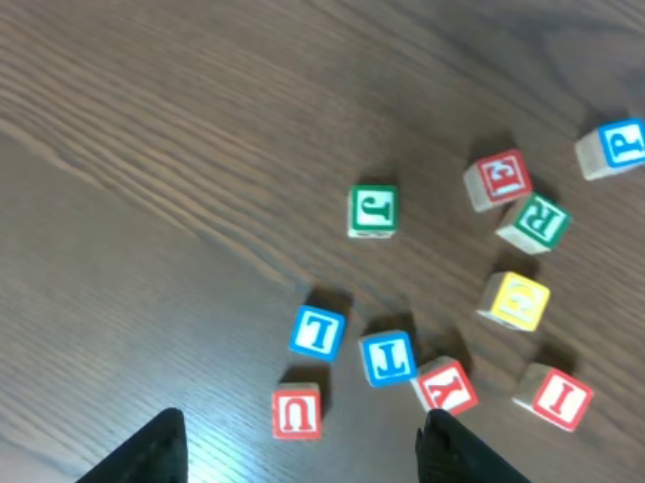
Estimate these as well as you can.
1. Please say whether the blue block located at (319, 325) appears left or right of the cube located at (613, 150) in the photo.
left
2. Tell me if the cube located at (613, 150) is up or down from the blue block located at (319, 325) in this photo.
up
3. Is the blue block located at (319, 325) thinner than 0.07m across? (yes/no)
Yes
